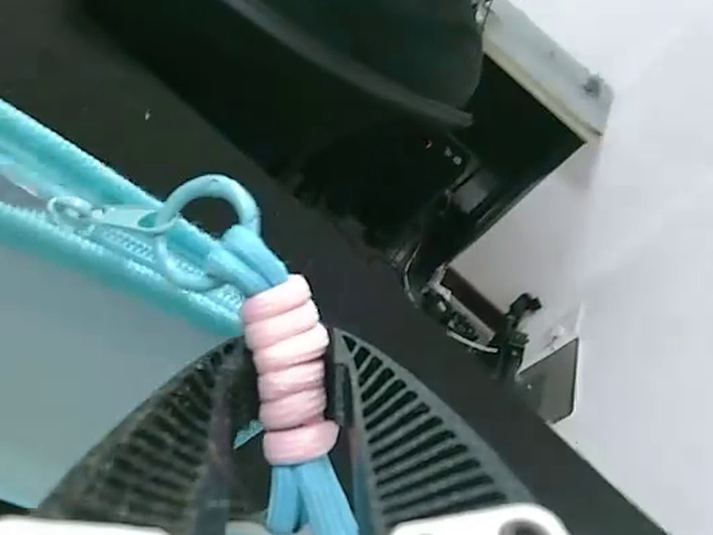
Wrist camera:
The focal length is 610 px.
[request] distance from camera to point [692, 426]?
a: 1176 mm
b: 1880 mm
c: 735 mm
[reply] a: 1176 mm
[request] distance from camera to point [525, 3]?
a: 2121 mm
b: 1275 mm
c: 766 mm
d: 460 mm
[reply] a: 2121 mm
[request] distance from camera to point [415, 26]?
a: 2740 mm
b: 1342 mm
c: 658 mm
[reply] c: 658 mm
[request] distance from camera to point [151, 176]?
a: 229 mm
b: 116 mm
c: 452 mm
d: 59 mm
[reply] c: 452 mm
